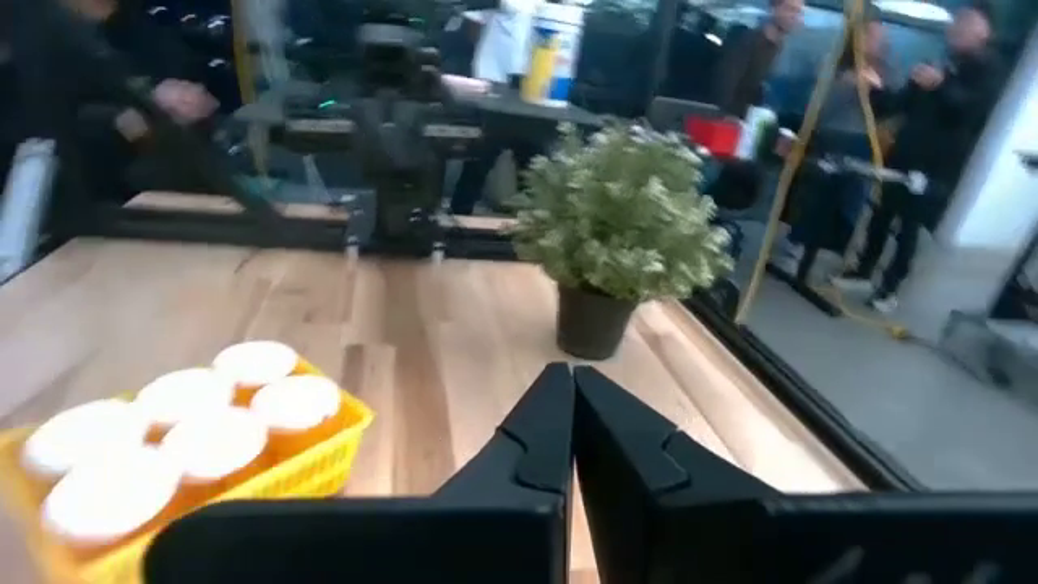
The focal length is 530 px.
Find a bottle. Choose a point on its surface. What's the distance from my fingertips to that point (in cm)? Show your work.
Where the fingertips would meet: at (581, 383), depth: about 10.9 cm
Bottle: at (253, 362), depth: about 33.2 cm
Forward = object depth - fingertip depth = 33.2 - 10.9 = 22.3 cm
Right of the fingertips: about -18.5 cm
Down from the fingertips: about 2.5 cm
Straight-line distance = sqrt(forward^2 + right^2 + down^2) = sqrt(22.3^2 + (-18.5)^2 + 2.5^2) = 29.1 cm
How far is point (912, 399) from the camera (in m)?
2.177
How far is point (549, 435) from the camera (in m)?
0.073
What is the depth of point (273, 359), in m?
0.337
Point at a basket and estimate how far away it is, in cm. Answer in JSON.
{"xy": [312, 476], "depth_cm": 29.6}
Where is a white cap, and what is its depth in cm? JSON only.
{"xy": [114, 493], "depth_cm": 23.2}
